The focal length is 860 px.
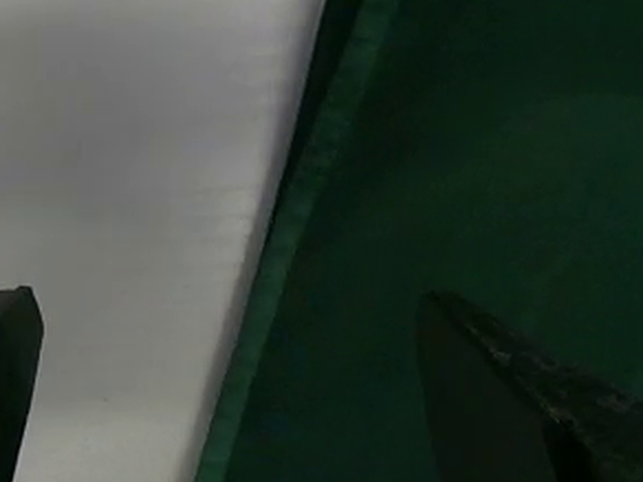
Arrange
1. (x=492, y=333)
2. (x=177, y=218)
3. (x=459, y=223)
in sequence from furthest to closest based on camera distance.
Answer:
(x=459, y=223) → (x=177, y=218) → (x=492, y=333)

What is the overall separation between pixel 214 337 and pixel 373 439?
0.180 ft

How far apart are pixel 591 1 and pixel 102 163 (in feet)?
0.385

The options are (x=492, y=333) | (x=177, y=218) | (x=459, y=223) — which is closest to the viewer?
(x=492, y=333)

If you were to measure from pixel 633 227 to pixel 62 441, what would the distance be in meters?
0.155

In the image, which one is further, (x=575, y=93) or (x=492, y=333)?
(x=575, y=93)

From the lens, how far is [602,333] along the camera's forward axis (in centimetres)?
24.0

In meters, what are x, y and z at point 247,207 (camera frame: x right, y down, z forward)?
(-0.017, -0.008, 0.198)

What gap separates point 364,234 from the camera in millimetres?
208

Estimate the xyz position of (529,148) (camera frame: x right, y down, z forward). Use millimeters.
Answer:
(50, -23, 213)

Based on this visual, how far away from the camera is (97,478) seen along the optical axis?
21.3cm

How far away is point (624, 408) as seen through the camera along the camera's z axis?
9.5cm

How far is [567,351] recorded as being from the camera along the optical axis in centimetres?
24.0

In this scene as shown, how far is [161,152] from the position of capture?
18.7 cm

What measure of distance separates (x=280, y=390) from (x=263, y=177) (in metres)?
0.057

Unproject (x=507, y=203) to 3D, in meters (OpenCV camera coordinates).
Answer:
(0.046, -0.009, 0.217)

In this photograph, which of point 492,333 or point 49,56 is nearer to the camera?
point 492,333

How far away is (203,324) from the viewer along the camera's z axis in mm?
206

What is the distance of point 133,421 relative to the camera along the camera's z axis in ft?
0.688

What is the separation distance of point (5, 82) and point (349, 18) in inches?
2.89

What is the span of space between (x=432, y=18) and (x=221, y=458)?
11.9 centimetres

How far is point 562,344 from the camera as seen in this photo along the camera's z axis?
0.783 feet
